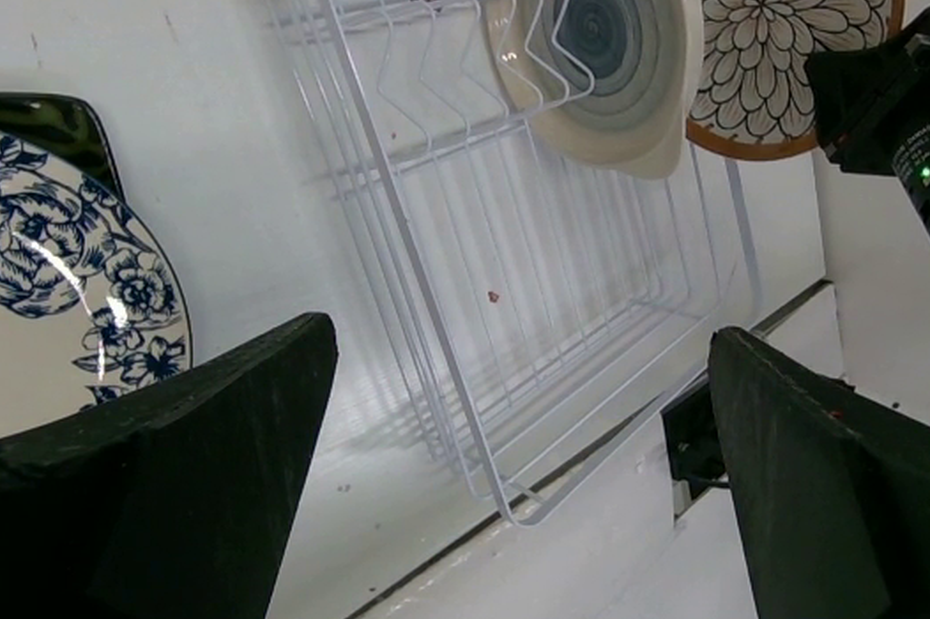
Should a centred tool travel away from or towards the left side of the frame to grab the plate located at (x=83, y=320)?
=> Towards.
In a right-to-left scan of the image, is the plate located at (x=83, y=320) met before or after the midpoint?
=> After.
